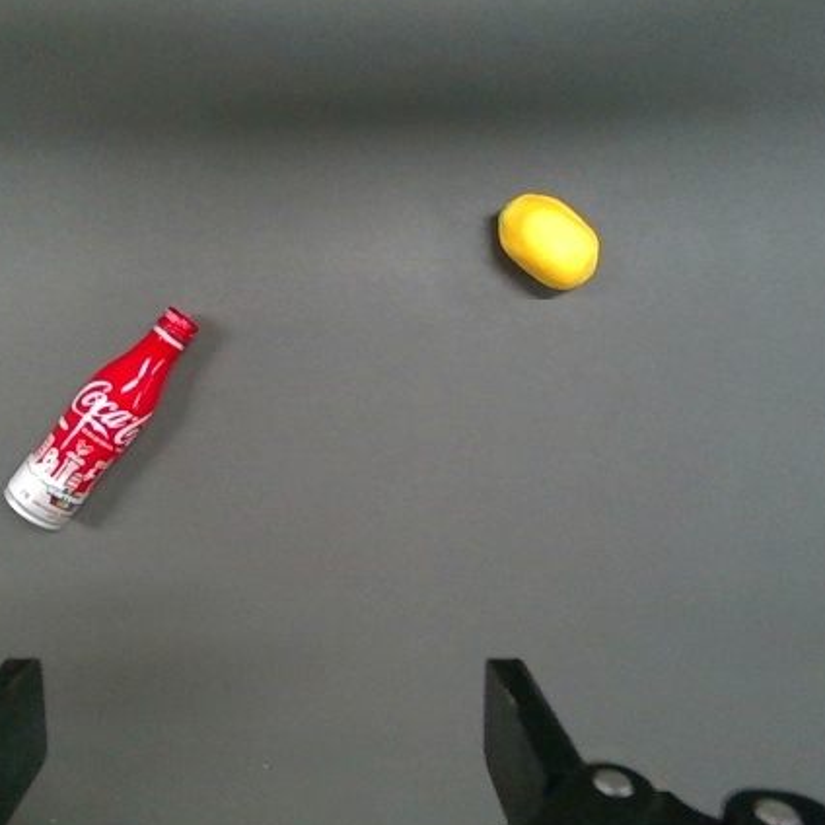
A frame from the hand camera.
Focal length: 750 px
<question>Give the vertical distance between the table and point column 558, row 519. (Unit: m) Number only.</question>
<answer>0.000</answer>
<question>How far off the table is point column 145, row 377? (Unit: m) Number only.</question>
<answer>0.030</answer>
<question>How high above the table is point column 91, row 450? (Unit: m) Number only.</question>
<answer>0.033</answer>
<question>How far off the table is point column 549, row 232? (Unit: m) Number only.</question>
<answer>0.043</answer>
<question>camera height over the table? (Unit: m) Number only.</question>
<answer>0.595</answer>
